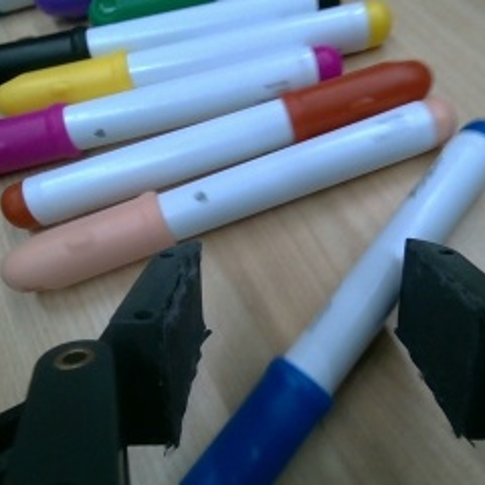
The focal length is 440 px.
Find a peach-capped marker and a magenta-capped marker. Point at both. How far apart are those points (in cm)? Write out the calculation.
Peach-capped marker: at (110, 237), depth ≈ 12.2 cm
Magenta-capped marker: at (7, 146), depth ≈ 13.6 cm
Difference across the image ≈ 4.7 cm
Depth difference = 13.6 - 12.2 = 1.4 cm
Straight-line distance = sqrt(difference across the image^2 + depth difference^2) = sqrt(4.7^2 + 1.4^2) = 4.9 cm
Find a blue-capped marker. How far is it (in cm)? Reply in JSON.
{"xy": [247, 455], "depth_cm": 9.4}
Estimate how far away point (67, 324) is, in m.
0.124
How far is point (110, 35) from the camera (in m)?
0.151
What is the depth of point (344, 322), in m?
0.106
